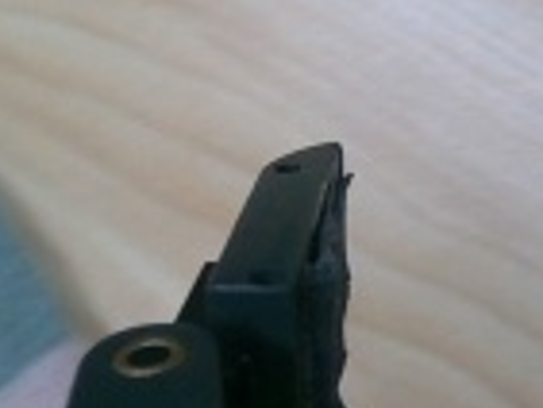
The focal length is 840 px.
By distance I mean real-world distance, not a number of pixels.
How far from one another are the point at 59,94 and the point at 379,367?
10.5 cm

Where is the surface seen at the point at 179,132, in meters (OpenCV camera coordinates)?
(-0.021, -0.017, 0.207)

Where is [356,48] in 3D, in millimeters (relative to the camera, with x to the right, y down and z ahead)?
(21, -38, 203)

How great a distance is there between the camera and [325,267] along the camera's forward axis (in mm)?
83

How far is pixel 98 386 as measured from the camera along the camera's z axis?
70mm

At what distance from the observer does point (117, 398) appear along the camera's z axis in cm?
6.8

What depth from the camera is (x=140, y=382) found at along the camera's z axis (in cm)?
7.0

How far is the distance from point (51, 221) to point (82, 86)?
1.38 inches

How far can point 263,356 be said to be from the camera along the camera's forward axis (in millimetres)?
76

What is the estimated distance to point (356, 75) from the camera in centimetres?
20.1

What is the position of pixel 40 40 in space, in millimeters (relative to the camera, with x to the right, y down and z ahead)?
(-58, -42, 225)

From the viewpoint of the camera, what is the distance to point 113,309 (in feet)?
0.646

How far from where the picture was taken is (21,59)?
8.85 inches

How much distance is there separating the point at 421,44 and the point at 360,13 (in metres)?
0.018

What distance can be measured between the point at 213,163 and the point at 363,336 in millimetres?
55

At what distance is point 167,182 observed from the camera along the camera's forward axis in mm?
204

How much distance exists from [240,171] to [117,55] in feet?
0.154
